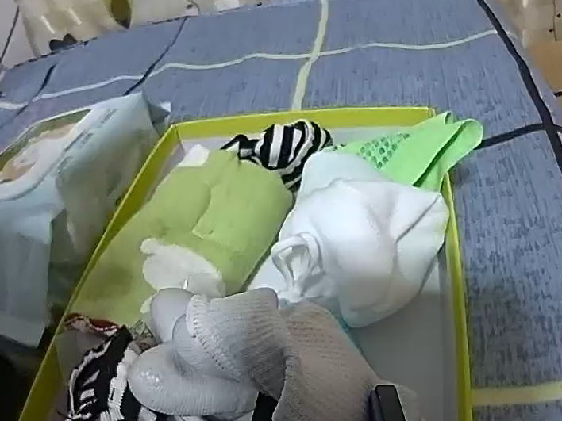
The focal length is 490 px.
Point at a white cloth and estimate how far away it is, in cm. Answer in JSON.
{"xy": [361, 239], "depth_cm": 16.7}
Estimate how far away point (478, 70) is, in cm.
31.6
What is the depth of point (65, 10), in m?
0.548
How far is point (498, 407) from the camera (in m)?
0.164
